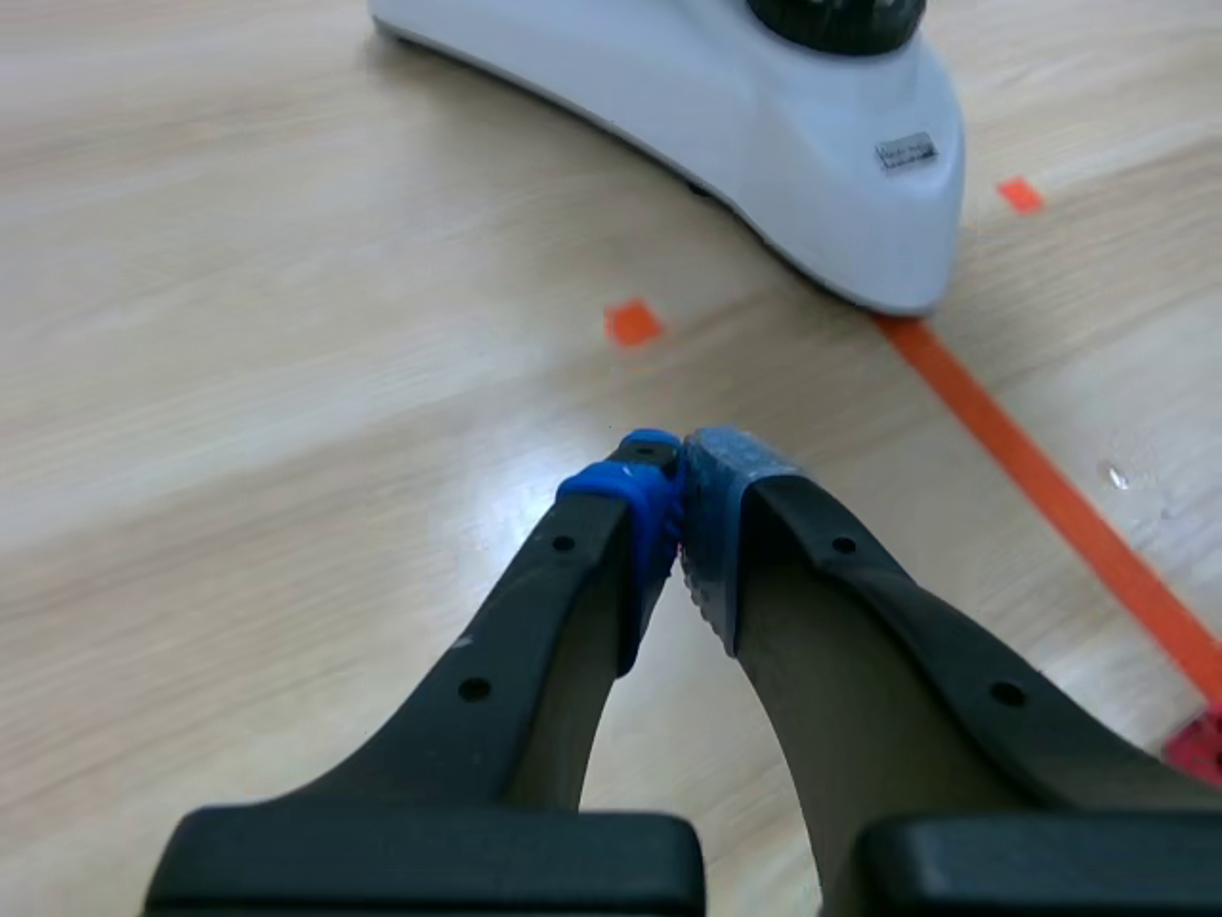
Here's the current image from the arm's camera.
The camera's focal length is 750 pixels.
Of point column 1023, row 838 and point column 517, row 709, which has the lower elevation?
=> Point column 517, row 709.
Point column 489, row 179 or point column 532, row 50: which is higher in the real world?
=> Point column 532, row 50.
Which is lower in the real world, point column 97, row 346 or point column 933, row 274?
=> Point column 97, row 346.
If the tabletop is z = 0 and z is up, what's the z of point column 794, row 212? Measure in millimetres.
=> 33 millimetres.
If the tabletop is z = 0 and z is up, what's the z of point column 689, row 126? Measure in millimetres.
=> 35 millimetres.
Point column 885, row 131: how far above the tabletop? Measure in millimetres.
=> 59 millimetres.
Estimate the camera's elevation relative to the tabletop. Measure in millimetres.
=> 210 millimetres.
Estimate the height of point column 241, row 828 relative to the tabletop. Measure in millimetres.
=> 158 millimetres.
